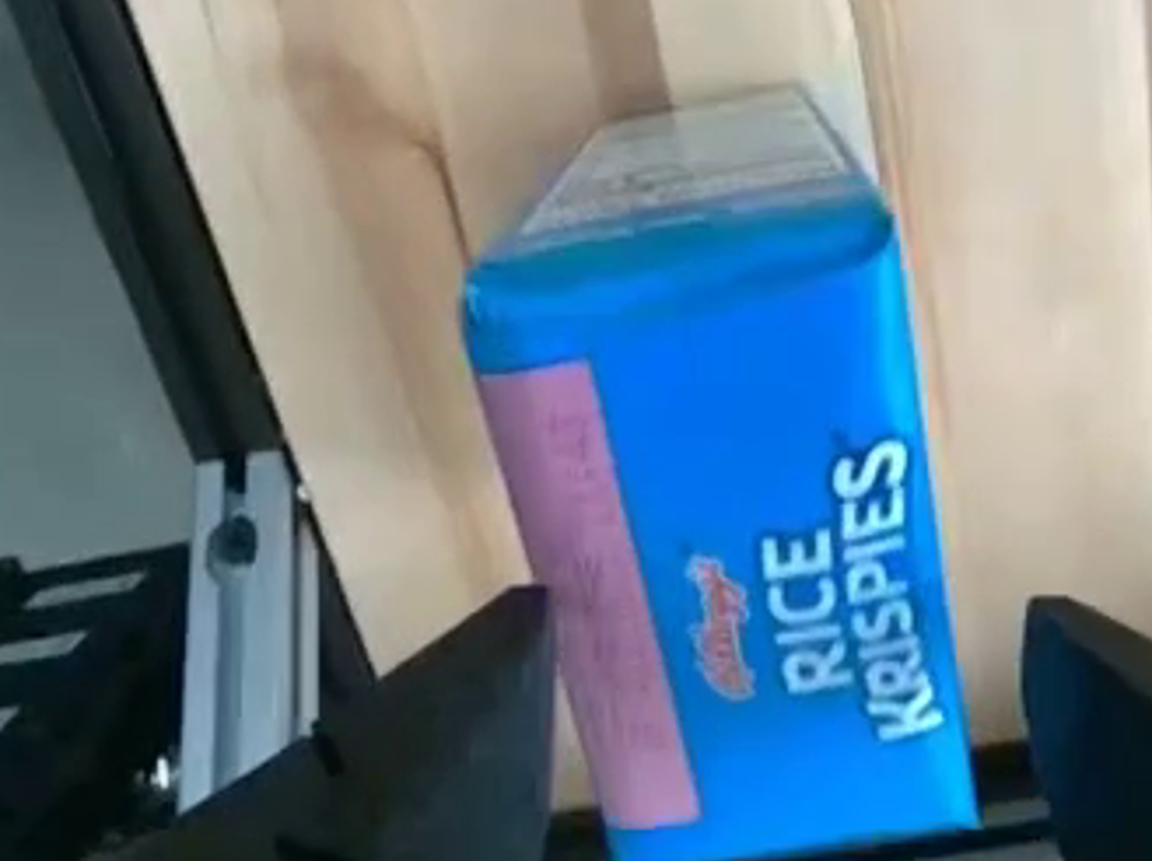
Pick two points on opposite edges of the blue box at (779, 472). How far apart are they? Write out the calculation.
Actual size ≈ 3.9 cm
Edges: (514, 513), (926, 450)
Apparent size = √((926 − 514)² + (513 − 450)²) = 417 px
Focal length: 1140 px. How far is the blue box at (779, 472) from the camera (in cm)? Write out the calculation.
Depth = focal length × actual size ÷ apparent size = 1140 × 3.9 ÷ 417 = 10.7 cm
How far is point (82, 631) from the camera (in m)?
0.390
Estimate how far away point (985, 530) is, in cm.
24.6
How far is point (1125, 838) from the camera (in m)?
0.085
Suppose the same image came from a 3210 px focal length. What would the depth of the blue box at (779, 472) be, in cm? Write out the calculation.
Depth = focal length × actual size ÷ apparent size = 3210 × 3.9 ÷ 417 = 30.0 cm
